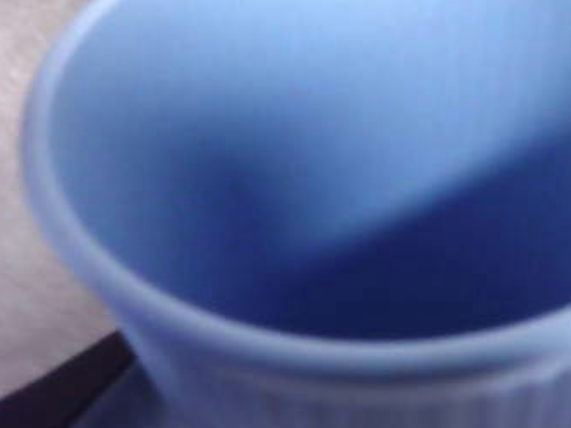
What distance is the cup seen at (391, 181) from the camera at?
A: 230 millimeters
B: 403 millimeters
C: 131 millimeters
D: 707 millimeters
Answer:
C
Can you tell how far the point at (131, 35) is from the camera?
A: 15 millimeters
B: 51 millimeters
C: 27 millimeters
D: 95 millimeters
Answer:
D
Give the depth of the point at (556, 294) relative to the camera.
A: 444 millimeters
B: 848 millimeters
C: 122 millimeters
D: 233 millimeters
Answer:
C
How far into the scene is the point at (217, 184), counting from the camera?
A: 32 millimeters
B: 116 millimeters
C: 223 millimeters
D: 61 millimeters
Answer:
B
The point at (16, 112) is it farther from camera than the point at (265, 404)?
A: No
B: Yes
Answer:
B
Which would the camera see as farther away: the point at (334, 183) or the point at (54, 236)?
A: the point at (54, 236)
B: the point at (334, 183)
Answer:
B
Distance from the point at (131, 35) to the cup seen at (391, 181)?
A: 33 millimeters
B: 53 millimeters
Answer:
B
